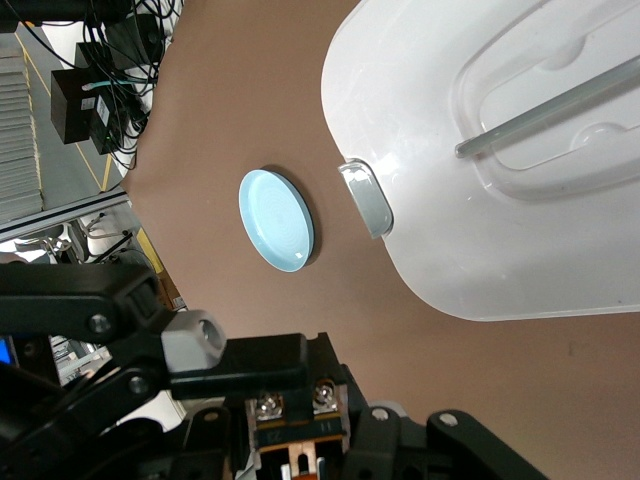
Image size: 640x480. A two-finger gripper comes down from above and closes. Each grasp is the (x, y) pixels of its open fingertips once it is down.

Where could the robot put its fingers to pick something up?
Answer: [[257, 159], [275, 209]]

